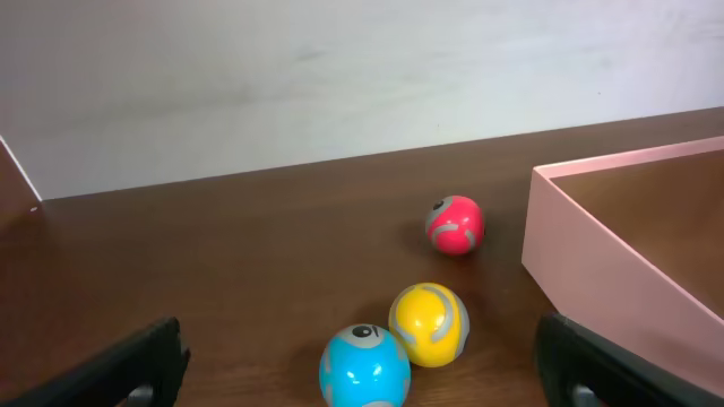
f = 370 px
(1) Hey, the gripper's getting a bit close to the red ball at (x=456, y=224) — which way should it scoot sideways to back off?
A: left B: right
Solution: A
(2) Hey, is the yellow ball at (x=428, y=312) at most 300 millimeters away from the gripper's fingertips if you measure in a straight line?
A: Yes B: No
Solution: A
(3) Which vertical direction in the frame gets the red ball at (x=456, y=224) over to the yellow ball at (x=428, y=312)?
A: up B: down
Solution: B
